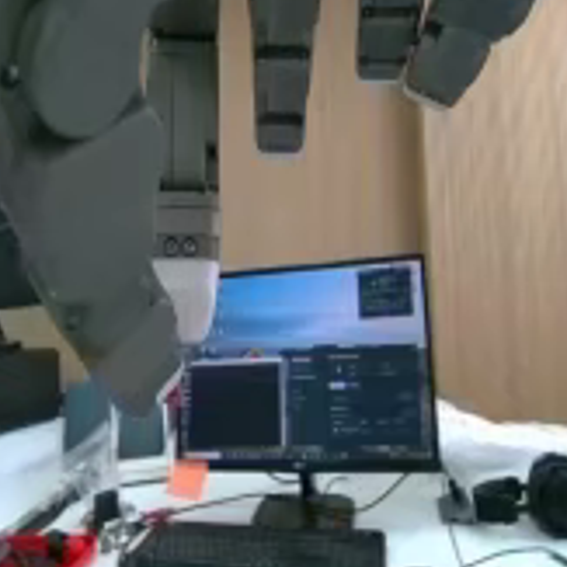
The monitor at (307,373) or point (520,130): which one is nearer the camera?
monitor at (307,373)
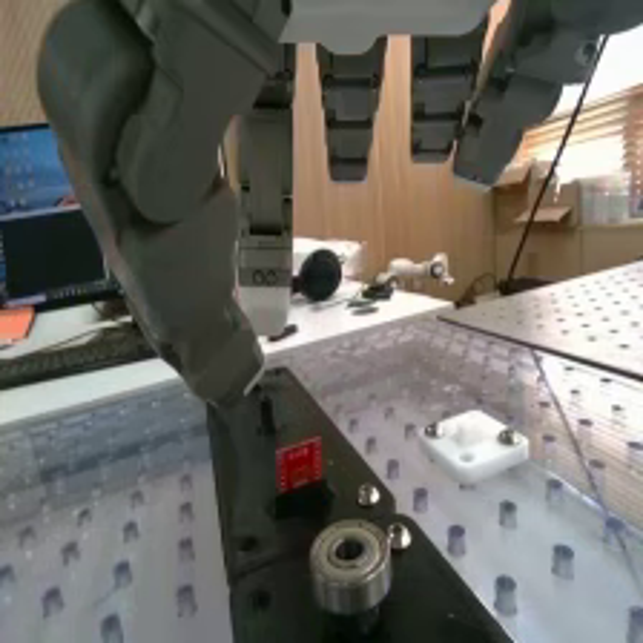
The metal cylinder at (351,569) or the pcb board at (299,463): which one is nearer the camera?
metal cylinder
